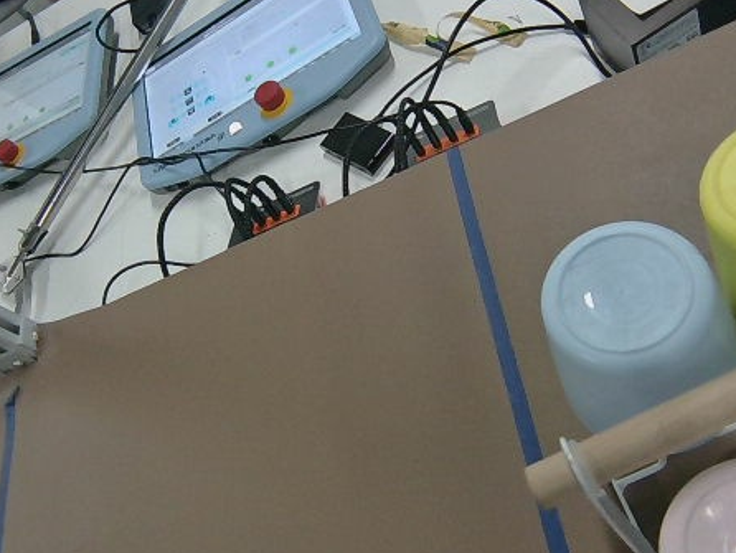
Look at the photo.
camera proximity point column 70, row 529 vs point column 98, row 319	point column 70, row 529
measured depth of point column 254, row 142 (cm)	75
more remote of point column 634, row 141 and point column 535, row 66	point column 535, row 66
measured depth of point column 152, row 515 (cm)	51
depth of point column 692, row 233 (cm)	42
